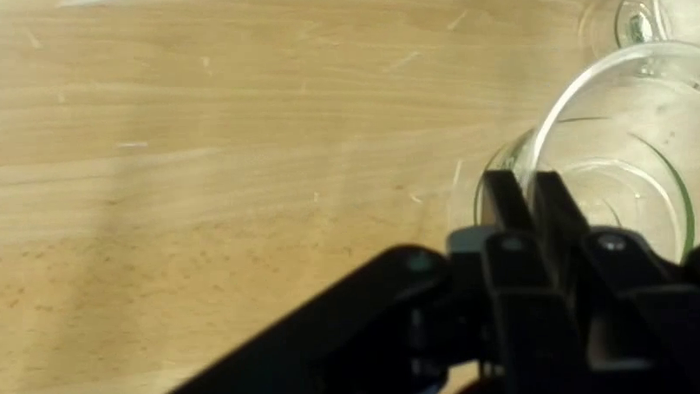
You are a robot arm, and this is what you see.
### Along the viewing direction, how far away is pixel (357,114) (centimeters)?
Looks like 41.2 centimeters.

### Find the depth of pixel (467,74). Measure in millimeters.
414 millimeters, roughly.

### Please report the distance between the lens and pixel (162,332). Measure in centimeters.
41.1 centimeters or so.

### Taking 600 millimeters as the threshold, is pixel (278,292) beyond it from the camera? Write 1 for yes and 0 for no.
0

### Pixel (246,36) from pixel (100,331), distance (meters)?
They're about 0.201 meters apart.

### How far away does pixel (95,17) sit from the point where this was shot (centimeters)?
It's roughly 40.3 centimeters from the lens.

